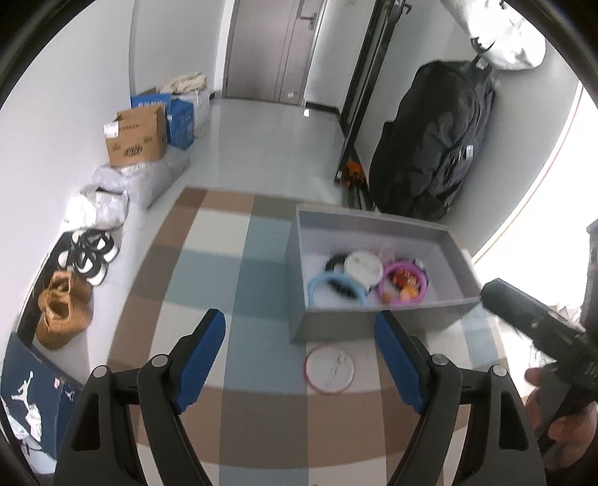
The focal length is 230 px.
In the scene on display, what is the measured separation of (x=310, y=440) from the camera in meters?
0.13

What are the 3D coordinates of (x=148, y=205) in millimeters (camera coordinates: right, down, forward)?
(-608, -204, 781)

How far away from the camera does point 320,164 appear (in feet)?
4.05

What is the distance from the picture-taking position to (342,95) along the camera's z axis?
1881 mm

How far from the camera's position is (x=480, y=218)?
37.3cm

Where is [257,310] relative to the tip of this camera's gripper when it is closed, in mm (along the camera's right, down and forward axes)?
(-35, 12, 60)

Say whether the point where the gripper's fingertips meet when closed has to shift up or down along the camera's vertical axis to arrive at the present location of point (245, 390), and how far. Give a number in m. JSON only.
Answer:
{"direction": "down", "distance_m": 0.064}

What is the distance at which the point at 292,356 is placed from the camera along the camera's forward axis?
17.1 cm

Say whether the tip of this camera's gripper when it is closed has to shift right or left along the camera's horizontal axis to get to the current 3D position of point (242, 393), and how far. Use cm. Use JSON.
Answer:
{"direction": "left", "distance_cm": 4.1}

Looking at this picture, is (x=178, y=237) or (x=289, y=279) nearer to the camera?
(x=289, y=279)

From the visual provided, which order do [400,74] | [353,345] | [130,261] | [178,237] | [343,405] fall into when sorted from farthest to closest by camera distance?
1. [400,74]
2. [130,261]
3. [178,237]
4. [353,345]
5. [343,405]

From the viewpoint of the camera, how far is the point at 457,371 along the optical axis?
59 mm

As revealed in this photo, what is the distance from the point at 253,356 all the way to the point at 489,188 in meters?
0.51

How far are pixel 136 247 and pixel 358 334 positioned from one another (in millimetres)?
796

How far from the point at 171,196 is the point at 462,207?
102.4 cm

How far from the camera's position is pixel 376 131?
3.313 feet

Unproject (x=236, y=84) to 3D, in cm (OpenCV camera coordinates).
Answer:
(-62.8, -173.5, 180.7)

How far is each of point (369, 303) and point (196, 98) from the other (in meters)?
1.36

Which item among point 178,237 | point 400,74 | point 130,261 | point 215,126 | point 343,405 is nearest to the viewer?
point 343,405

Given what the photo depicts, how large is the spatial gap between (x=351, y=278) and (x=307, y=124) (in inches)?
71.76

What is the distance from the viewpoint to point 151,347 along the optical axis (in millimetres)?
146

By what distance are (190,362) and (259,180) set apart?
103.7 cm

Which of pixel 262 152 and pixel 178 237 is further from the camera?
pixel 262 152

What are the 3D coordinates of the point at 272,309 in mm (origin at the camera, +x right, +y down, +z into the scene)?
(-22, 46, 194)

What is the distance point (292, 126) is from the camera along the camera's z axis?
156.4 cm

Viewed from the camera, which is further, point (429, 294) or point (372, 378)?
point (429, 294)

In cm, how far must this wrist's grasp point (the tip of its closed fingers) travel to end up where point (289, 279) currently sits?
6.7
